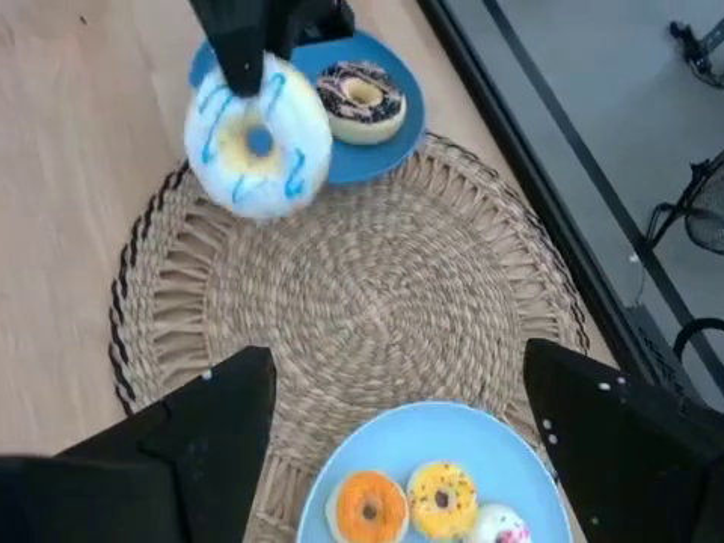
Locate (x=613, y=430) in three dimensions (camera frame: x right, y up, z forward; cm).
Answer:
(3.9, -2.5, 7.6)

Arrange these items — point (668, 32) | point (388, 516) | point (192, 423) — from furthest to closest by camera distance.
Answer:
point (668, 32), point (388, 516), point (192, 423)

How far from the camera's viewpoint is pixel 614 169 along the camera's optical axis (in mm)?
1825

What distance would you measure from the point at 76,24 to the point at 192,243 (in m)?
0.23

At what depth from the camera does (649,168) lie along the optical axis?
1879 mm

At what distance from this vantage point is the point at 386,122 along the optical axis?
40.8 cm

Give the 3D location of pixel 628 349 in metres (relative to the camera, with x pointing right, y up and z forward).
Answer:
(0.227, -0.066, 0.417)

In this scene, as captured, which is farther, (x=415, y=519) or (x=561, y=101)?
(x=561, y=101)

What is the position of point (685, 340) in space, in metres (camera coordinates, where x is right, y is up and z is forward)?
(1.003, -0.213, 1.517)

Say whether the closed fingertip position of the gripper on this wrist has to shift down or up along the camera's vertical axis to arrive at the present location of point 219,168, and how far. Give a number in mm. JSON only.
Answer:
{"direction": "up", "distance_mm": 74}

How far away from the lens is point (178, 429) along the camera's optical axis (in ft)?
0.21

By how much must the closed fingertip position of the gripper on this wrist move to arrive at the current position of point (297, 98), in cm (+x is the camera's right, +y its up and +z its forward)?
(-4.2, 10.6, 13.8)

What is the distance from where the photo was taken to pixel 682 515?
63mm

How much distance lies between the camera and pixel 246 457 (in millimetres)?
83

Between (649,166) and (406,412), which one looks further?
(649,166)

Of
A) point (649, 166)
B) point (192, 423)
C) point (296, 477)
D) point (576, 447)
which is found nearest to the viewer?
point (192, 423)

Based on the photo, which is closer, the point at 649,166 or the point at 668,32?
the point at 649,166

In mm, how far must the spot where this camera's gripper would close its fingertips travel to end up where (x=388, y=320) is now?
266

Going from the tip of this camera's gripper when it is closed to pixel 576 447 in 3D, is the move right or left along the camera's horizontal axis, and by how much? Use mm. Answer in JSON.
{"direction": "right", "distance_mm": 29}

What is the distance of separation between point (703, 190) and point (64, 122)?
1.74 metres

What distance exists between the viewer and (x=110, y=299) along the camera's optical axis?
332mm

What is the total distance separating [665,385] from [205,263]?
384mm

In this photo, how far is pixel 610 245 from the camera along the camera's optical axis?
5.459 feet

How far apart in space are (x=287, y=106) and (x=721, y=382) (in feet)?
5.76

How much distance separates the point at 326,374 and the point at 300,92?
191mm

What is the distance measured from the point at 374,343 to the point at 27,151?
0.970 ft

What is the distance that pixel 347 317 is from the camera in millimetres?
367
